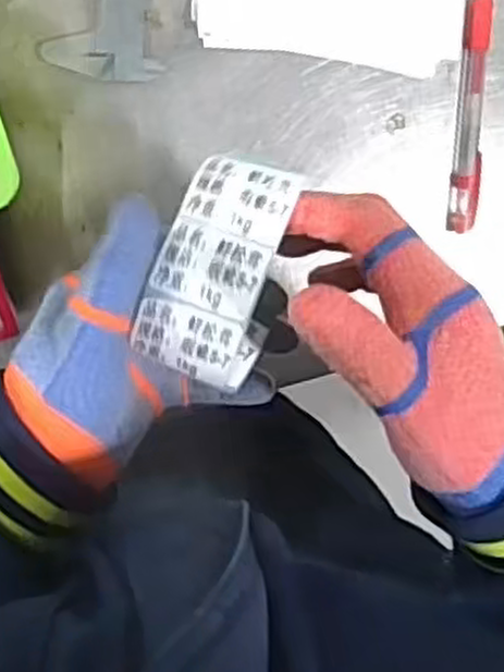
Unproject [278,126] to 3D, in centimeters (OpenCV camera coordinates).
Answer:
(1.6, -12.6, 49.0)

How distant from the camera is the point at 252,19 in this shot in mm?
472

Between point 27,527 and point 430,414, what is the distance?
14.2 centimetres

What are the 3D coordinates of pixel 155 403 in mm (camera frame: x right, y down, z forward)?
(-42, 27, 357)

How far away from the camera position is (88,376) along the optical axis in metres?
0.30

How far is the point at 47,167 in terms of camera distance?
0.48 m

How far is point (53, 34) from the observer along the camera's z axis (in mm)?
460

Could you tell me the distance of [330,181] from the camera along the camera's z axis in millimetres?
503

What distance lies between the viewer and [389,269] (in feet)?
1.00

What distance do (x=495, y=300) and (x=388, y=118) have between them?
0.13 meters

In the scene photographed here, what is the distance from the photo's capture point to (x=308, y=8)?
1.574 feet

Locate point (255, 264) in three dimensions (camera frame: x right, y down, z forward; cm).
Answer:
(0.1, -2.8, 31.4)

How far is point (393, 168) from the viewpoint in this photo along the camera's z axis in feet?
1.66

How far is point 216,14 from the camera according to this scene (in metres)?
0.47

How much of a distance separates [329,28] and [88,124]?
15.6cm
